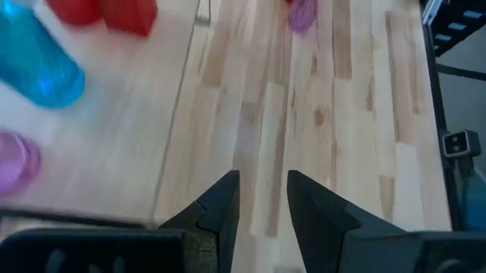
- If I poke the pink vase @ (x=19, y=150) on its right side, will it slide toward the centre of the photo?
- No.
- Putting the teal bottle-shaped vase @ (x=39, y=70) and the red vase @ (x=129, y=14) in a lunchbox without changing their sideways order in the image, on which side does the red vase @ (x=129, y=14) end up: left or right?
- Right.
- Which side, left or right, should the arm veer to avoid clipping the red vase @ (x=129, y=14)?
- Right.
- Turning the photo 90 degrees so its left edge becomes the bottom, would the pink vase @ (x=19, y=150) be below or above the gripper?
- Below.
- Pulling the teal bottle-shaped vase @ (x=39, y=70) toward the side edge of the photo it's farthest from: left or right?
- Right.
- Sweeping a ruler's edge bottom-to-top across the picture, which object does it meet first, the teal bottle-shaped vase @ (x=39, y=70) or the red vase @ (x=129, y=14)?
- The teal bottle-shaped vase.
